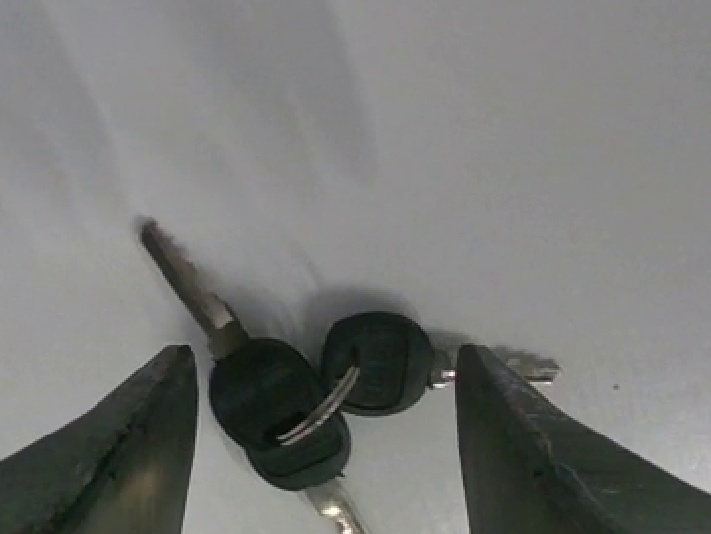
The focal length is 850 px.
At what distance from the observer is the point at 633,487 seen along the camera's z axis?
0.09 m

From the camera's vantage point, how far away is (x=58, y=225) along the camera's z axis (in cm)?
16.2

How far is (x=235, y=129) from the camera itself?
160mm

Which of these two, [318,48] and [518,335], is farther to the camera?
[518,335]

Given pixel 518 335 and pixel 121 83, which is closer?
pixel 121 83

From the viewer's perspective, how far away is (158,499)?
0.357 ft

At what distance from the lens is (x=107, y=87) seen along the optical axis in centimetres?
15.4

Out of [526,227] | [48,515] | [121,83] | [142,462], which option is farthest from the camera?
[526,227]

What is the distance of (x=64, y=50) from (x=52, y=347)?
0.196 ft

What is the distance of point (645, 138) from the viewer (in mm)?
173

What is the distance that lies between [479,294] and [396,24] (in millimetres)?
59

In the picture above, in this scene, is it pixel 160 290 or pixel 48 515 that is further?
pixel 160 290

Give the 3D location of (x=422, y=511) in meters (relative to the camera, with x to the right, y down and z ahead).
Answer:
(0.016, 0.057, 0.200)

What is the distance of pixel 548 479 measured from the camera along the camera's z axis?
3.43 inches

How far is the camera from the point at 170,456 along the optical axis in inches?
4.60

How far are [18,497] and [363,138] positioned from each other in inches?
4.03

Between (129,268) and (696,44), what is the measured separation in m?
0.12

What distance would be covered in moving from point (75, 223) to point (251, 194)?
3.4 cm

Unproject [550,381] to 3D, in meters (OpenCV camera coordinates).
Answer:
(0.044, 0.026, 0.191)

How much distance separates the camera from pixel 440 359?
0.607 ft

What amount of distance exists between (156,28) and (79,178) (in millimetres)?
32

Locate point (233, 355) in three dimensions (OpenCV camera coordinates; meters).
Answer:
(-0.025, 0.018, 0.171)

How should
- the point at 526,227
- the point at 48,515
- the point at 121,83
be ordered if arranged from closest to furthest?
the point at 48,515 → the point at 121,83 → the point at 526,227
